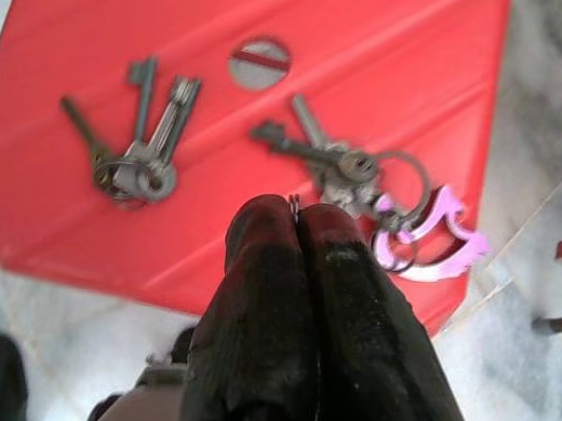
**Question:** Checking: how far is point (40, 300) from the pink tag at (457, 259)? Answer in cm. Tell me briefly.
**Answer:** 56.2 centimetres

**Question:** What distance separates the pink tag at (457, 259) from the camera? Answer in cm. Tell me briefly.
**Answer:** Roughly 21.3 centimetres.

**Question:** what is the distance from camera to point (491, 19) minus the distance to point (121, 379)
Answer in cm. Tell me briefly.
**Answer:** My estimate is -37.3 centimetres.

